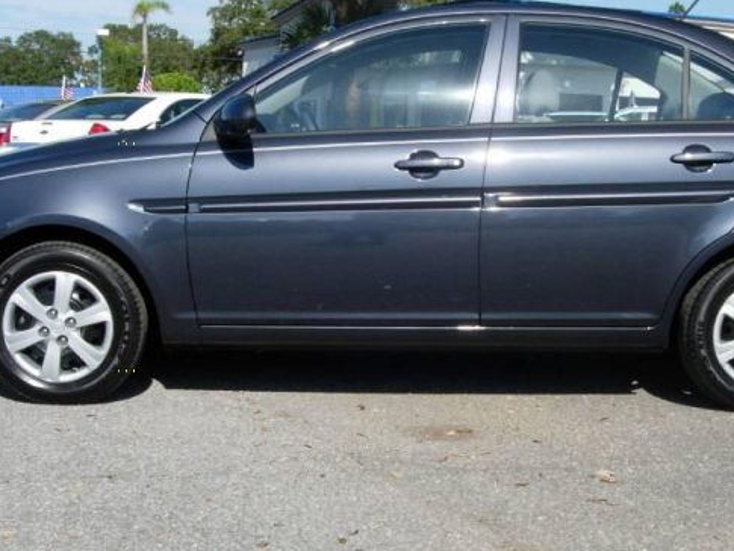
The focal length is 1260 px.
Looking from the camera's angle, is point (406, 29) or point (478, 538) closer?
point (478, 538)

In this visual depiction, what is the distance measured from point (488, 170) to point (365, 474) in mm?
1518

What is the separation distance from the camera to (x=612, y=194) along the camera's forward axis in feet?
18.2

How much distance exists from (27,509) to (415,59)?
8.75 feet

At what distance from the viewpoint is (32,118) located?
18.2 meters

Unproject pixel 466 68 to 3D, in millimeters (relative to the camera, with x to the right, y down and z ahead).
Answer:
(457, -944, 5773)

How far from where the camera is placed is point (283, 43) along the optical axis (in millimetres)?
32490

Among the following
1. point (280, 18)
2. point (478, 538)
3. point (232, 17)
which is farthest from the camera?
point (232, 17)

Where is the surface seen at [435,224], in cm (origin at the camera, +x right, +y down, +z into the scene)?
(30, -22, 556)

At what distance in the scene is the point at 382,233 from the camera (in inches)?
219

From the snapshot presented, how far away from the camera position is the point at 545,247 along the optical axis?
556 centimetres

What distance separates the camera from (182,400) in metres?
5.94

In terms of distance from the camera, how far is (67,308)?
576cm

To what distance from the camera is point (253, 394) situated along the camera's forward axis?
239 inches

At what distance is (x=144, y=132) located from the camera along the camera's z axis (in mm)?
5852

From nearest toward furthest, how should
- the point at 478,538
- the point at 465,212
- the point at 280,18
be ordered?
the point at 478,538
the point at 465,212
the point at 280,18

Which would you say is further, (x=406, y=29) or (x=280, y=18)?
(x=280, y=18)

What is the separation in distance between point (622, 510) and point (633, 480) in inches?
13.8

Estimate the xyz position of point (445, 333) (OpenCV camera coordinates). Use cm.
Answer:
(35, 26, 566)

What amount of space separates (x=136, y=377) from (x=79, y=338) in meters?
0.66

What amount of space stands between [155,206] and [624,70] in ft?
7.29

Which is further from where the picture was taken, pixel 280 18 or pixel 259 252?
pixel 280 18

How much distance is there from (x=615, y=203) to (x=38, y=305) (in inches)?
103
